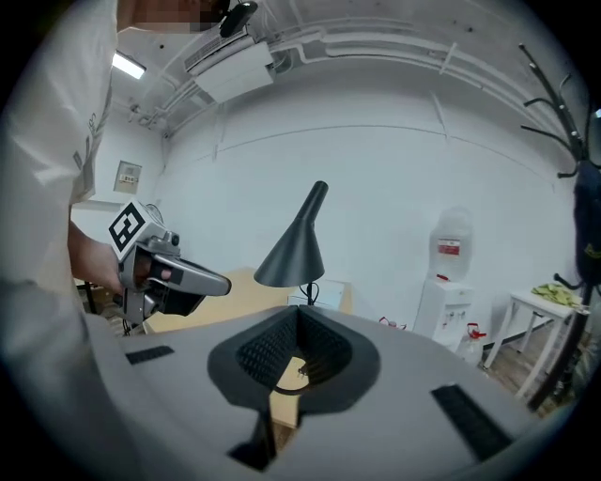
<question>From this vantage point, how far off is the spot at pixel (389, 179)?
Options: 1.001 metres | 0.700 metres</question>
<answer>1.001 metres</answer>
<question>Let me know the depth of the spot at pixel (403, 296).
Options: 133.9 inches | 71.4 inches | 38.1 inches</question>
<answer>38.1 inches</answer>
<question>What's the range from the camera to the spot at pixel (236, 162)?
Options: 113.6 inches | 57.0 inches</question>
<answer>57.0 inches</answer>
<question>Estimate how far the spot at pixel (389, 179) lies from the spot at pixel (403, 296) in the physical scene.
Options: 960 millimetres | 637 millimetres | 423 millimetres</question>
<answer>960 millimetres</answer>
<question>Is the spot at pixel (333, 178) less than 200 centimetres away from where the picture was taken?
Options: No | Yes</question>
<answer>Yes</answer>
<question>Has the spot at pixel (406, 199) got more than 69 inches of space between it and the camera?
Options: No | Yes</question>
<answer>No</answer>
